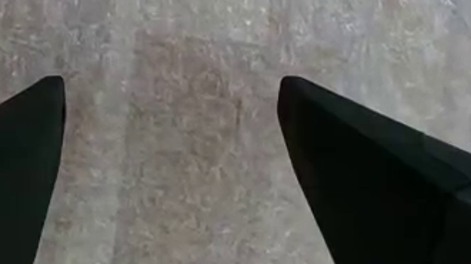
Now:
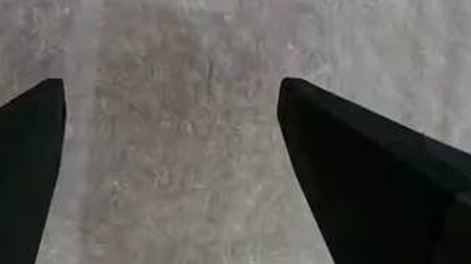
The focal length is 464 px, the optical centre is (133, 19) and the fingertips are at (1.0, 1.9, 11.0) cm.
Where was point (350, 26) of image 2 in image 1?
[378, 71]
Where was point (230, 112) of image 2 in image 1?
[257, 157]
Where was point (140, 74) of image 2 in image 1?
[167, 121]
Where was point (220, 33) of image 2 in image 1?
[246, 79]
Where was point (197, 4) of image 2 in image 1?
[224, 50]
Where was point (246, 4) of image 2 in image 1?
[273, 50]
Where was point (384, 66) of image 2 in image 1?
[414, 110]
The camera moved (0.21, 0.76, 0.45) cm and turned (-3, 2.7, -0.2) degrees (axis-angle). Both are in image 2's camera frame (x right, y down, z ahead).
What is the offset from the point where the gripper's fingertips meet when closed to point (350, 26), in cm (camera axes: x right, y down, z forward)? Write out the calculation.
Same point in image 1: (378, 71)
Lens distortion: small
Without the rotation = (378, 71) rotated by (3, -2.7, 0.2) degrees = (350, 46)
Shift in y = 46 − 26 = 20 px
Pixels from centre = 46 − 19 = 27 px
Depth = (focal length × move down − pixels from centre × move ahead) / shift = (464 × 0.76 − 27 × 0.45) / 20 = (352.64 − 12.15) / 20 = 340.49 / 20 = 17.0 cm
Right of the camera = (x − centre x) × depth / focal length = (350 − 133) × 17.0 / 464 = 8.0 cm
Down from the camera = (y − centre y) × depth / focal length = (26 − 19) × 17.0 / 464 = 0.3 cm
Offset = (right, down, depth) − fingertips = (8.0, 0.3, 17.0) − (1.0, 1.9, 11.0) = (7.0, -1.6, 6.0) cm
Between the fingers? no
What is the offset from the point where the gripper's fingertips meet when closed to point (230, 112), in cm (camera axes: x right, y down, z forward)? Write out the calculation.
Same point in image 1: (257, 157)
Lens distortion: small
Without the rotation = (257, 157) rotated by (3, -2.7, 0.2) degrees = (232, 130)
Shift in y = 130 − 112 = 18 px
Pixels from centre = 130 − 19 = 111 px
Depth = (focal length × move down − pixels from centre × move ahead) / shift = (464 × 0.76 − 111 × 0.45) / 18 = (352.64 − 49.95) / 18 = 302.69 / 18 = 16.8 cm
Right of the camera = (x − centre x) × depth / focal length = (230 − 133) × 16.8 / 464 = 3.5 cm
Down from the camera = (y − centre y) × depth / focal length = (112 − 19) × 16.8 / 464 = 3.4 cm
Offset = (right, down, depth) − fingertips = (3.5, 3.4, 16.8) − (1.0, 1.9, 11.0) = (2.5, 1.5, 5.8) cm
Between the fingers? no
